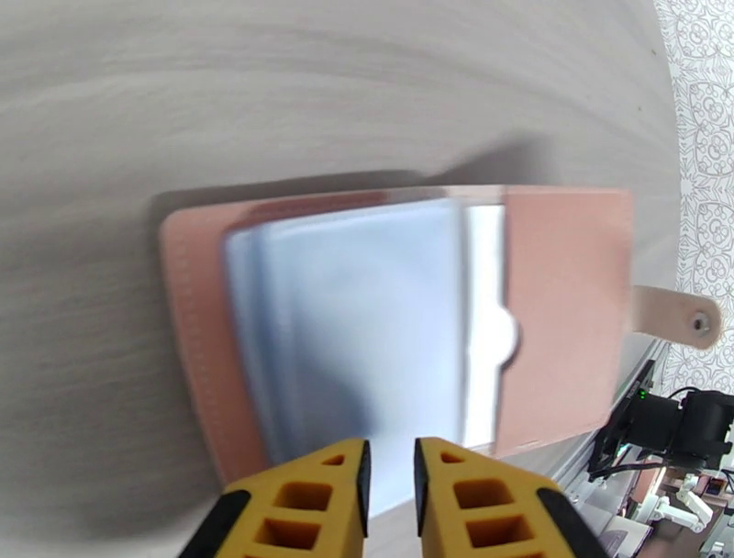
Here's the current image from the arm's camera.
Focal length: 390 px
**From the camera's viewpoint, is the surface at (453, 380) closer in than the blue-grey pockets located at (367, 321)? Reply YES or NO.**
NO

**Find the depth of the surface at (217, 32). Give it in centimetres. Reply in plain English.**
Estimated at 7.1cm.

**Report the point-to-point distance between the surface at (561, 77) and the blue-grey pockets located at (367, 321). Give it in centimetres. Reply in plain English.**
Approximately 17.1cm.

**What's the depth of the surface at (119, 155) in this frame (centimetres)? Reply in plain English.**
Approximately 6.4cm.

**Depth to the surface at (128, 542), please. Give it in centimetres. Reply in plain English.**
I'd say 6.7cm.

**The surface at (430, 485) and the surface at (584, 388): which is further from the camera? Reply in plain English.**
Probably the surface at (584, 388).

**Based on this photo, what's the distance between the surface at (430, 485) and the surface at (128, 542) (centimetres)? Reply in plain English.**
The distance is about 8.9cm.

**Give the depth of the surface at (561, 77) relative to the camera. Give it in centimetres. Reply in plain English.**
Its depth is about 16.8cm.

